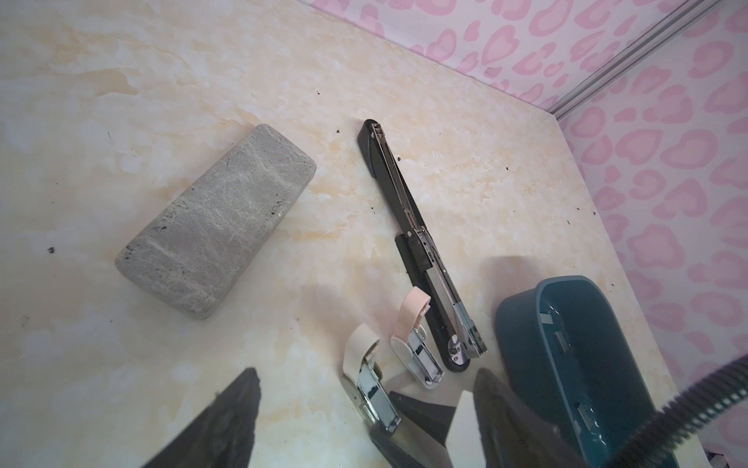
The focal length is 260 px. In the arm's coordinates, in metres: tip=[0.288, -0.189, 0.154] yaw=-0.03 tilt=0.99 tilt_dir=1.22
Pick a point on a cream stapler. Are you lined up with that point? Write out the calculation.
Cream stapler: at (364, 365)
Spot straight below the gripper: (281, 377)
Gap right in the image: about 0.061 m
Gap up in the image: about 0.008 m
Image right, in the arm's axes = (cos(yaw), sin(yaw)) = (cos(-0.03), sin(-0.03)) = (1.000, -0.030)
Image up, in the arm's axes = (-sin(yaw), cos(yaw)) = (0.030, 1.000)
Move = gap right * image right + gap up * image up = 0.061 * (1.000, -0.030) + 0.008 * (0.030, 1.000) = (0.061, 0.006) m
Goal = tip + move = (0.288, -0.189) + (0.061, 0.006) = (0.349, -0.183) m
Length of the move = sqrt(0.061^2 + 0.006^2) = 0.061 m
Lined up (within 0.02 m)? 0.061 >= 0.02, so no
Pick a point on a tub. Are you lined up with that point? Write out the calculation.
Tub: at (522, 336)
Spot straight below the gripper: (281, 377)
Gap right in the image: about 0.247 m
Gap up in the image: about 0.034 m
Image right, in the arm's axes = (cos(yaw), sin(yaw)) = (cos(-0.03), sin(-0.03)) = (1.000, -0.030)
Image up, in the arm's axes = (-sin(yaw), cos(yaw)) = (0.030, 1.000)
Move = gap right * image right + gap up * image up = 0.247 * (1.000, -0.030) + 0.034 * (0.030, 1.000) = (0.248, 0.027) m
Goal = tip + move = (0.288, -0.189) + (0.248, 0.027) = (0.536, -0.162) m
Length of the move = sqrt(0.248^2 + 0.027^2) = 0.249 m
Lined up (within 0.02 m)? 0.249 >= 0.02, so no
